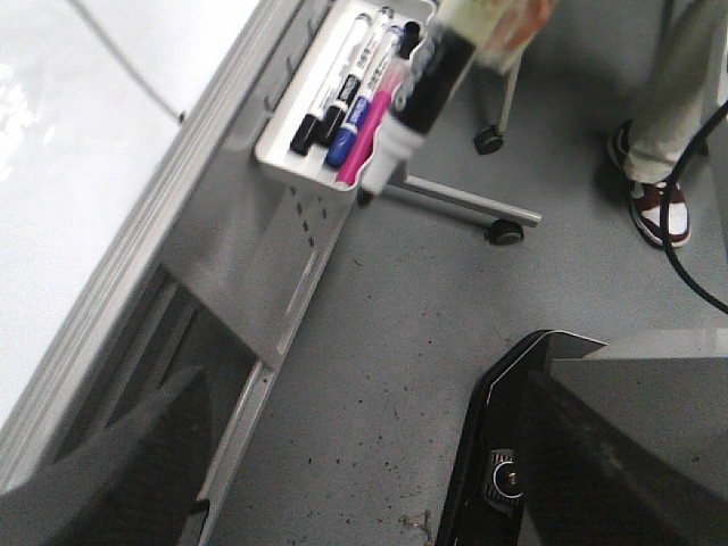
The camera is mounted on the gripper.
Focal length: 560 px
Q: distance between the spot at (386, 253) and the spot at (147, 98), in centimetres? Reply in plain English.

The 3D distance between the spot at (386, 253) and the spot at (147, 98) comes to 89.7 centimetres.

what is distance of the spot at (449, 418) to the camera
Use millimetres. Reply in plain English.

The distance from the camera to the spot at (449, 418) is 1009 millimetres.

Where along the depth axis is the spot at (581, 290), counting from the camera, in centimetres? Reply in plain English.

The camera is separated from the spot at (581, 290) by 109.0 centimetres.

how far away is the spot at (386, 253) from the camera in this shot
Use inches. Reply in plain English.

The depth of the spot at (386, 253) is 44.9 inches.

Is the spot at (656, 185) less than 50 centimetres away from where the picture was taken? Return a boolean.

false

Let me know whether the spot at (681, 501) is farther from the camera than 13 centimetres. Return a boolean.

false

